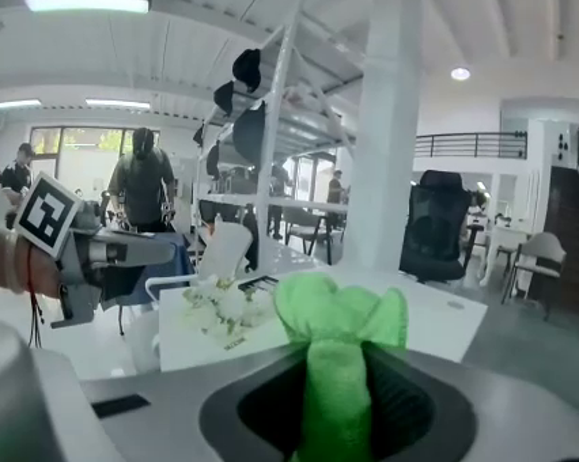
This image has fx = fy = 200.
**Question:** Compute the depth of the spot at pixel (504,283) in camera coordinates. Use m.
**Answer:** I'd say 1.70m.

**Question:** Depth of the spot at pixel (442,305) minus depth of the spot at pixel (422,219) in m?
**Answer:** Close to -0.91m.

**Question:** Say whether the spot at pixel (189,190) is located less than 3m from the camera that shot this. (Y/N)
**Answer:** N

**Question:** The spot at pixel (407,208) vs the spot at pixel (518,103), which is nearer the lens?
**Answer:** The closer one is the spot at pixel (407,208).

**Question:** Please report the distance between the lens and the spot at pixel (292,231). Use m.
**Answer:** Depth: 2.09m.

